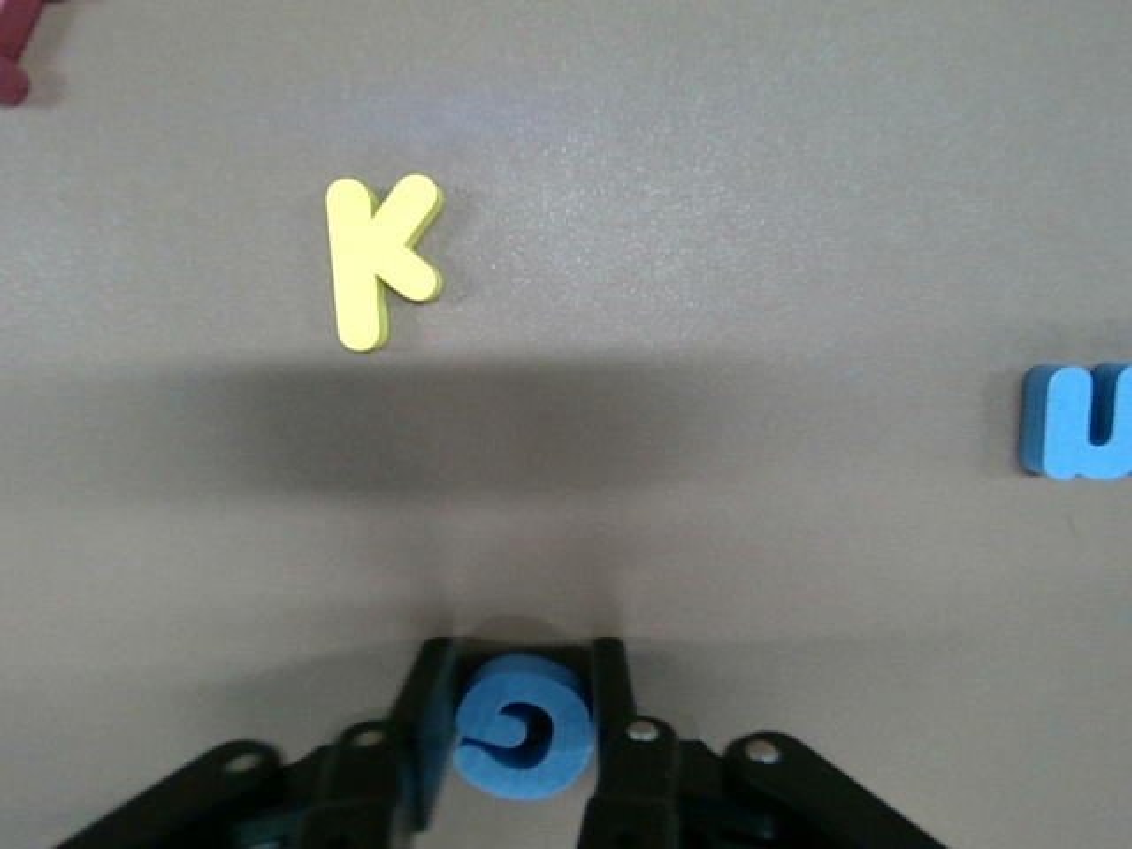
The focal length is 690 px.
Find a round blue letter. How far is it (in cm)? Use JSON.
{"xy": [520, 722], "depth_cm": 15.0}
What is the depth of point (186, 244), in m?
0.14
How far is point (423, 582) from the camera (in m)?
0.15
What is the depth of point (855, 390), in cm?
14.5
